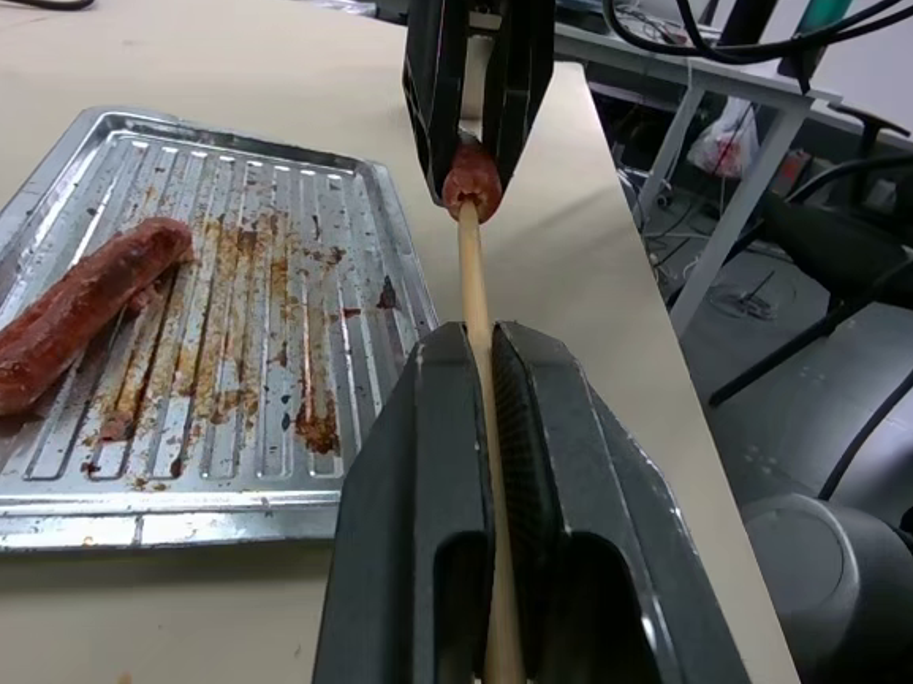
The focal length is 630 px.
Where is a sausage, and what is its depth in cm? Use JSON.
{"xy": [2, 379], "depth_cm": 14.6}
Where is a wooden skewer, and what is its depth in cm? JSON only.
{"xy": [502, 653], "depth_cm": 6.5}
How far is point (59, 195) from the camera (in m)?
0.233
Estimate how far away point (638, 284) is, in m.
0.294
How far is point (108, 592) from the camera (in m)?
0.121
